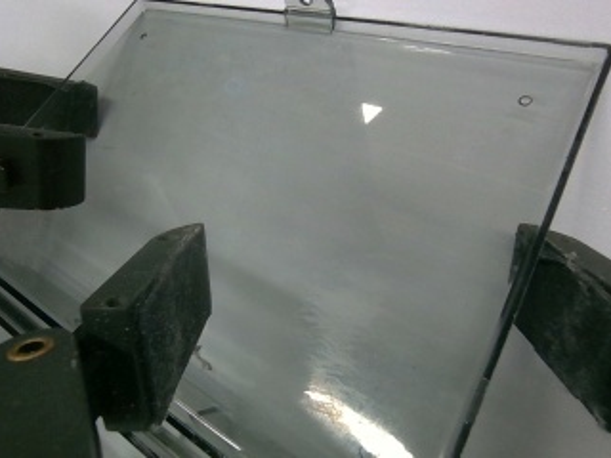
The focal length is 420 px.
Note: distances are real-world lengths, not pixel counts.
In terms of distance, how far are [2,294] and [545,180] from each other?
0.14 metres

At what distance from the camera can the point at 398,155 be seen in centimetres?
12.1

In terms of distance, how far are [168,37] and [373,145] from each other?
111 mm

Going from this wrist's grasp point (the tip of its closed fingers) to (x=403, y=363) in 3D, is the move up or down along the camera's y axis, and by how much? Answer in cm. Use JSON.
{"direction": "down", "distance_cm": 3.0}

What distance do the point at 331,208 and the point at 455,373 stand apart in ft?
0.19

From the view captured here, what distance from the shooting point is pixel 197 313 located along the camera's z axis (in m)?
0.09

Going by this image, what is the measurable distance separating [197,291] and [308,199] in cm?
5.1

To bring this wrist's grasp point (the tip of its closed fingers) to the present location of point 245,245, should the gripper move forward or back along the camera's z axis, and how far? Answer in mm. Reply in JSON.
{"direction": "forward", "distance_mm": 28}

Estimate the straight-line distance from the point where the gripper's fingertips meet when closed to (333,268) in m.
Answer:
0.01

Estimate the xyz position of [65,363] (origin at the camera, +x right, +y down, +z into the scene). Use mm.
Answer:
(-34, 19, 60)

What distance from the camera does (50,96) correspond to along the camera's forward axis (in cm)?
17.2

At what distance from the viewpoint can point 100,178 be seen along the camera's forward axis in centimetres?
18.3

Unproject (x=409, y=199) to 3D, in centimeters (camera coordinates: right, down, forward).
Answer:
(3.0, -0.8, 11.7)

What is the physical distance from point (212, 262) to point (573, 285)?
0.358 feet

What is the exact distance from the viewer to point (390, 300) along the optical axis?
0.11 m

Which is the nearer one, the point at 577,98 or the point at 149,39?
the point at 577,98

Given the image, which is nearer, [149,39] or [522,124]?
[522,124]

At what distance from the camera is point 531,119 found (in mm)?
105

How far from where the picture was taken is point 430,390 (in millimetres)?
106

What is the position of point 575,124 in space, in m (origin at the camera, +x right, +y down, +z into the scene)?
(0.068, -0.026, 0.100)

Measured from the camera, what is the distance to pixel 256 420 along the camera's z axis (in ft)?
0.41

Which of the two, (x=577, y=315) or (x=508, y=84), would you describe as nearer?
(x=577, y=315)

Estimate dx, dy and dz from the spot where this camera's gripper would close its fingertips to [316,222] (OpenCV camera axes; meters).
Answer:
(-0.011, -0.009, 0.017)

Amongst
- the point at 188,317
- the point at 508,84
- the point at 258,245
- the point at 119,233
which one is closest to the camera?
the point at 188,317

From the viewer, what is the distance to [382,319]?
0.11 metres

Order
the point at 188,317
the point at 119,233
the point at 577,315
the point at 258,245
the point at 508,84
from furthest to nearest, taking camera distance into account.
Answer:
1. the point at 119,233
2. the point at 258,245
3. the point at 508,84
4. the point at 188,317
5. the point at 577,315
